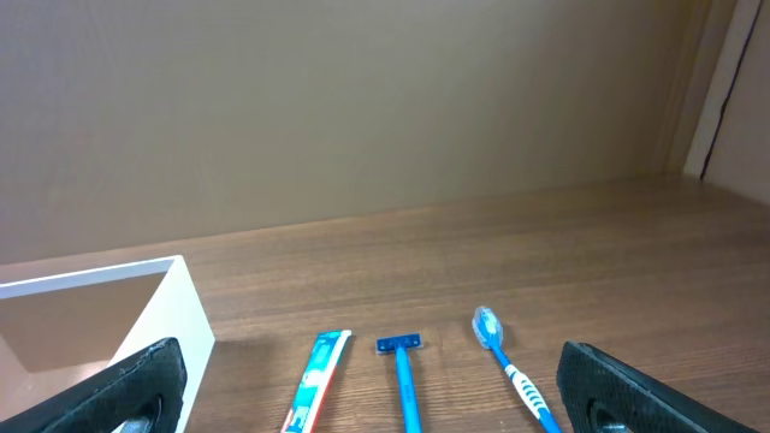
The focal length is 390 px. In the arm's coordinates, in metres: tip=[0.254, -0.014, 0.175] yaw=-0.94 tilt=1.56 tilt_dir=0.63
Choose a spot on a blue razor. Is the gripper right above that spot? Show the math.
Blue razor: at (391, 344)
Where the gripper would land: below the image
Gap right in the image ≈ -0.012 m
Gap up in the image ≈ 0.199 m
Image right, in the arm's axes = (cos(yaw), sin(yaw)) = (cos(-0.94), sin(-0.94)) = (0.590, -0.808)
Image up, in the arm's axes = (-sin(yaw), cos(yaw)) = (0.808, 0.590)
Move = gap right · image right + gap up · image up = -0.012 · (0.590, -0.808) + 0.199 · (0.808, 0.590) = (0.154, 0.127) m
Goal = tip + move = (0.254, -0.014) + (0.154, 0.127) = (0.408, 0.113) m
Length of the move = √(0.154² + 0.127²) = 0.200 m
Lined up (within 0.02 m)? 0.200 ≥ 0.02, so no
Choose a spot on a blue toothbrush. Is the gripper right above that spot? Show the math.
Blue toothbrush: at (487, 328)
Where the gripper would land: below the image
Gap right in the image ≈ 0.074 m
Gap up in the image ≈ 0.196 m
Image right, in the arm's axes = (cos(yaw), sin(yaw)) = (cos(-0.94), sin(-0.94)) = (0.590, -0.808)
Image up, in the arm's axes = (-sin(yaw), cos(yaw)) = (0.808, 0.590)
Move = gap right · image right + gap up · image up = 0.074 · (0.590, -0.808) + 0.196 · (0.808, 0.590) = (0.202, 0.056) m
Goal = tip + move = (0.254, -0.014) + (0.202, 0.056) = (0.456, 0.042) m
Length of the move = √(0.202² + 0.056²) = 0.210 m
Lined up (within 0.02 m)? 0.210 ≥ 0.02, so no
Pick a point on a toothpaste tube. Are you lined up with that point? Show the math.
Toothpaste tube: at (330, 342)
Where the gripper would land: below the image
Gap right in the image ≈ -0.067 m
Gap up in the image ≈ 0.203 m
Image right, in the arm's axes = (cos(yaw), sin(yaw)) = (cos(-0.94), sin(-0.94)) = (0.590, -0.808)
Image up, in the arm's axes = (-sin(yaw), cos(yaw)) = (0.808, 0.590)
Move = gap right · image right + gap up · image up = -0.067 · (0.590, -0.808) + 0.203 · (0.808, 0.590) = (0.124, 0.174) m
Goal = tip + move = (0.254, -0.014) + (0.124, 0.174) = (0.378, 0.160) m
Length of the move = √(0.124² + 0.174²) = 0.214 m
Lined up (within 0.02 m)? 0.214 ≥ 0.02, so no
